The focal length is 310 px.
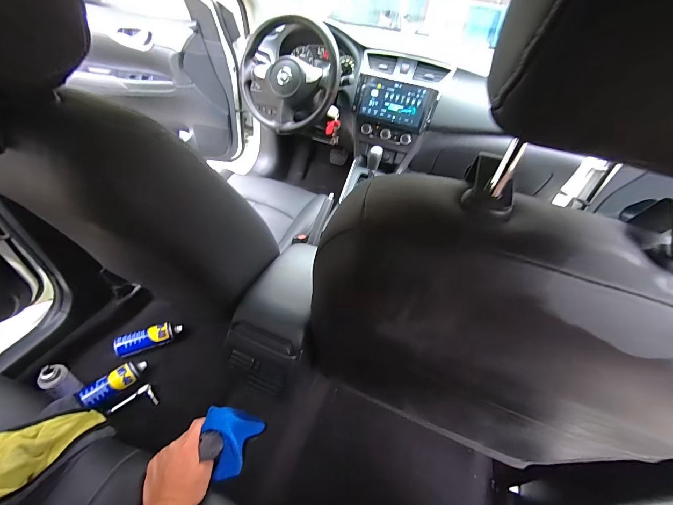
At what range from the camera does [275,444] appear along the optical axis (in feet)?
2.528

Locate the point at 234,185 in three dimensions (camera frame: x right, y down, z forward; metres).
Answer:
(-0.391, -0.257, 1.173)

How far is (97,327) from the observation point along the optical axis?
0.999 meters

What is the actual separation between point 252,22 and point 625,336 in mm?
1478

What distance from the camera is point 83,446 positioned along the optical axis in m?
0.525

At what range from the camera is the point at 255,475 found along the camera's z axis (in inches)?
28.02

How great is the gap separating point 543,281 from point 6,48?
0.577 m

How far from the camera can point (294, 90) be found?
1019 millimetres

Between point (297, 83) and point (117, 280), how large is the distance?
86.2 cm

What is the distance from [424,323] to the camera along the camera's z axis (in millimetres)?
298

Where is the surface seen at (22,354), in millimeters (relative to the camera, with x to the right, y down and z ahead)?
(-869, 281, 844)

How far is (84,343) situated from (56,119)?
0.899m

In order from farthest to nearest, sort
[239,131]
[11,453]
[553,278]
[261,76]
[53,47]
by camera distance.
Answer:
[239,131] → [261,76] → [11,453] → [53,47] → [553,278]

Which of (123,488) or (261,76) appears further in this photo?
(261,76)

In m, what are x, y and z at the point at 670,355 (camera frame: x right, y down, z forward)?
(0.242, 0.075, 0.222)

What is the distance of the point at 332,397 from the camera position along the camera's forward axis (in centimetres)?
91.4

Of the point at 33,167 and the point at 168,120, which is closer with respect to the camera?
the point at 33,167

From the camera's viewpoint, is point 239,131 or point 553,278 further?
point 239,131

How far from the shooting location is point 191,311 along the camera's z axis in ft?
3.279

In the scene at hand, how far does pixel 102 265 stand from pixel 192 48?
1.022 meters

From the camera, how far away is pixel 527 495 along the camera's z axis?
0.720 meters

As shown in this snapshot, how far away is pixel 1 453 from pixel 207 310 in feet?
1.559

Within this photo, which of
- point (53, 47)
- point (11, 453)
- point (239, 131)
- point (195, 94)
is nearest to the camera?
point (53, 47)
